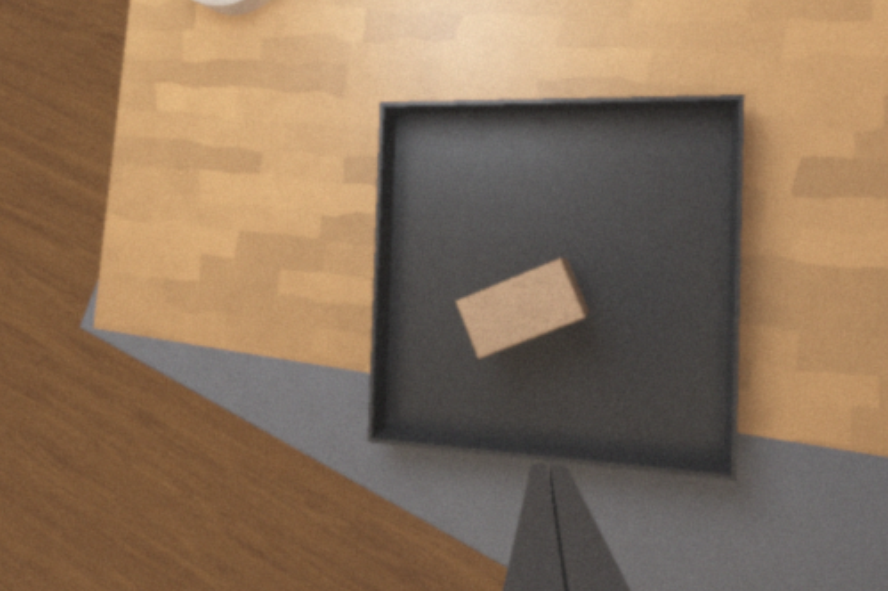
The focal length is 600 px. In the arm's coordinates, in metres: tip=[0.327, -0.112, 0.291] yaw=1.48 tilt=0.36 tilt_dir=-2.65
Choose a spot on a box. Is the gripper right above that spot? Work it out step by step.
Box: pixel (522, 308)
Going straight down, the gripper lands at: (598, 326)
Gap right in the picture ≈ -0.040 m
Gap up in the picture ≈ 0.013 m
Picture right, in the arm's axes = (cos(yaw), sin(yaw)) = (cos(1.48), sin(1.48)) = (0.091, 0.996)
Picture up, in the arm's axes = (-sin(yaw), cos(yaw)) = (-0.996, 0.091)
Move = gap right · picture right + gap up · picture up = -0.040 · (0.091, 0.996) + 0.013 · (-0.996, 0.091) = (-0.017, -0.039) m
Goal = tip + move = (0.327, -0.112) + (-0.017, -0.039) = (0.310, -0.151) m
Distance to move = √((-0.017)² + (-0.039)²) = 0.043 m
Lined up (within 0.02 m)? 0.043 ≥ 0.02, so no
